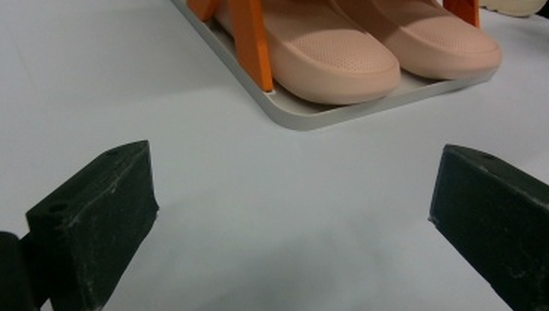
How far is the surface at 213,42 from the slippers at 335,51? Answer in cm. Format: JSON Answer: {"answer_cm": 10.2}
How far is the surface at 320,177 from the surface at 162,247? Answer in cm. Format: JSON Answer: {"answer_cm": 8.8}
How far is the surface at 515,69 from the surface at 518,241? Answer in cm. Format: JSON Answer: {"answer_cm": 32.7}
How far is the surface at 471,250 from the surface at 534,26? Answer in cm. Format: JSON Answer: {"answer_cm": 49.4}
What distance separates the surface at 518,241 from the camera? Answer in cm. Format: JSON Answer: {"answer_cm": 7.3}
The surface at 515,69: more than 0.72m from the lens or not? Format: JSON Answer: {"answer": false}
